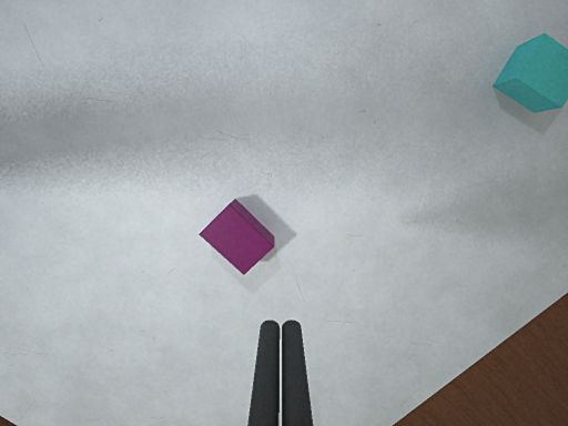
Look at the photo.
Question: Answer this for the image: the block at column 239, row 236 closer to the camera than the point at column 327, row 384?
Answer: yes

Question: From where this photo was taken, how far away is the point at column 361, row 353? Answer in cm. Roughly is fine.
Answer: The camera sees the point at column 361, row 353 at a depth of 31 cm.

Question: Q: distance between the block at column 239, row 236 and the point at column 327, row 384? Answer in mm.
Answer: The block at column 239, row 236 and the point at column 327, row 384 sit about 250 mm from each other.

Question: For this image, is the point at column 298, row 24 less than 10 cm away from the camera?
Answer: no

